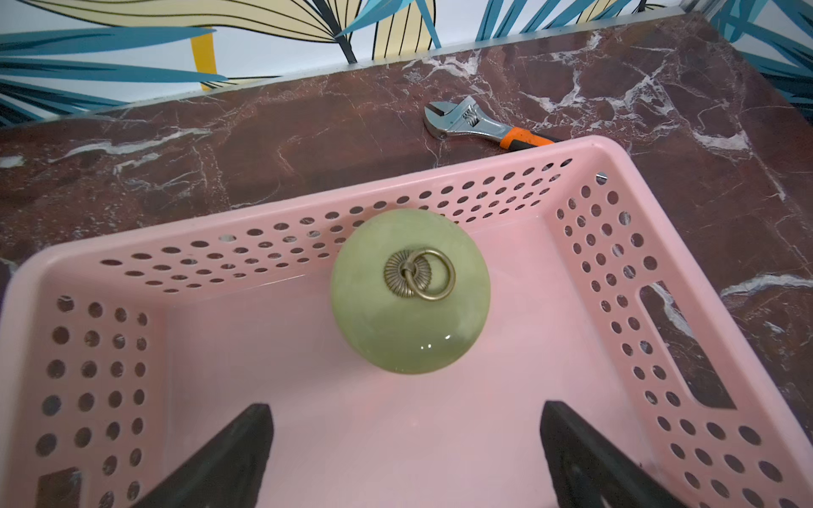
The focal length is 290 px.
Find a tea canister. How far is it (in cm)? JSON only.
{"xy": [396, 335], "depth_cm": 12.6}
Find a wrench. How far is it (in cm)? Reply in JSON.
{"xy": [475, 123], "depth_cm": 28.6}
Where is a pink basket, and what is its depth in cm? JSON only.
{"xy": [264, 246], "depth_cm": 17.8}
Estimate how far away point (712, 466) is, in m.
0.163
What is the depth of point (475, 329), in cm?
13.3
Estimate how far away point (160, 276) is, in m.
0.175
